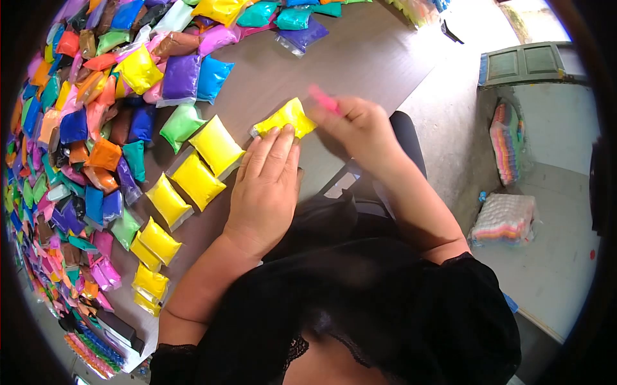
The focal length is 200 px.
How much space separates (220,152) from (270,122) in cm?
7.5

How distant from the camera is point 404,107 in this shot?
0.934 m

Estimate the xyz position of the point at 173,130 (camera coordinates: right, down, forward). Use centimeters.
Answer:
(-16.8, -7.1, 20.3)

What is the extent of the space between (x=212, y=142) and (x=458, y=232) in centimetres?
39.6

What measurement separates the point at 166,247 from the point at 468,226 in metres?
1.986

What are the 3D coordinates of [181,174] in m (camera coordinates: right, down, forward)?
(-0.169, -0.015, 0.231)

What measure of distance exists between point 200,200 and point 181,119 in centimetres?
11.2

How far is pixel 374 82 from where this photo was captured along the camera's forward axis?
26.6cm

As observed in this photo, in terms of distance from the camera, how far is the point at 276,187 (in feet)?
0.688

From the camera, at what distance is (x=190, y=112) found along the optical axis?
0.209 m

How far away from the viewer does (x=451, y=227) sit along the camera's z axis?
0.801 ft

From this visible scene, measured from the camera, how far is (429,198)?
236mm

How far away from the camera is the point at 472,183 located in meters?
1.243

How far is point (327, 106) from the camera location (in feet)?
0.710

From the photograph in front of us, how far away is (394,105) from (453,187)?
4.276 ft

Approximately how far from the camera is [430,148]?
40.93 inches

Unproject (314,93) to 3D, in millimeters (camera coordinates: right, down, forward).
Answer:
(10, -109, 215)
